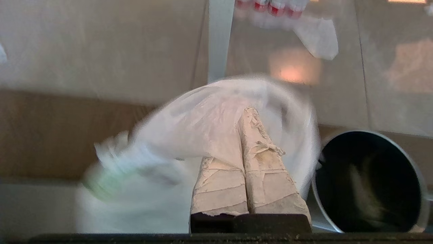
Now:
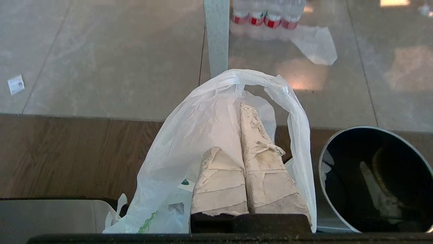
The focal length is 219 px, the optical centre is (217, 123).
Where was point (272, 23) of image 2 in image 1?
[276, 10]
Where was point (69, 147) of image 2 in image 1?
[54, 126]
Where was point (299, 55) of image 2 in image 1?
[300, 46]
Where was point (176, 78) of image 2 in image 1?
[171, 61]
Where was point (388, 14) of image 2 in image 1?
[394, 9]
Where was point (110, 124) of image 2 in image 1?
[99, 104]
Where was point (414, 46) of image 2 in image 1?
[416, 47]
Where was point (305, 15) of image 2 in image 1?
[311, 3]
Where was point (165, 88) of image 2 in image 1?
[159, 70]
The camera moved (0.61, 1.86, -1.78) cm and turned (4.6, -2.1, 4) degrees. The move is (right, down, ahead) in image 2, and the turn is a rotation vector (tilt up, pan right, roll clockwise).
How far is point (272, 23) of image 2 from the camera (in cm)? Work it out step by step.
Same point in image 1: (276, 10)
Lens distortion: small
Without the rotation = (276, 10) rotated by (-4.6, 2.1, -4) degrees = (275, 27)
Shift in y = 27 − 23 = 4 px, too small to triangulate
Depth ≈ 79.8 cm
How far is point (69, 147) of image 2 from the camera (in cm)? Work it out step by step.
Same point in image 1: (54, 126)
Lens distortion: small
Without the rotation = (54, 126) rotated by (-4.6, 2.1, -4) degrees = (66, 154)
Shift in y = 154 − 147 = 7 px, too small to triangulate
Depth ≈ 70.5 cm
